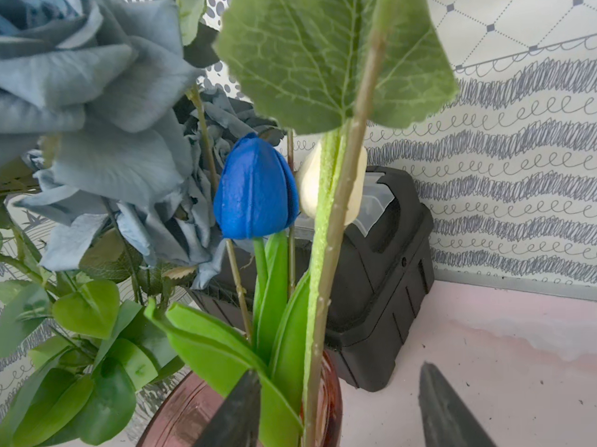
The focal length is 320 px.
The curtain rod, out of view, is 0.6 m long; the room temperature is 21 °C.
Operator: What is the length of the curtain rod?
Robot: 0.6 m
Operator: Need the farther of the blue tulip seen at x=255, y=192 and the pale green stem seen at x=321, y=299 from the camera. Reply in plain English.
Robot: It would be the blue tulip.
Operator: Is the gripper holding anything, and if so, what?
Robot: It seems to have a long flower stem between its fingers
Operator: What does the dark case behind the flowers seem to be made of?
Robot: Black plastic
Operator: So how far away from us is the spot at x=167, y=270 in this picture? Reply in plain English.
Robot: The spot at x=167, y=270 sits about 199 mm away.
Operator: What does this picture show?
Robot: A close view of artificial flowers, including a bright blue tulip and large dusty-blue blooms, standing in front of a black case on a pale pink surface, with a patterned backdrop behind and gripper tips at the bottom edge.
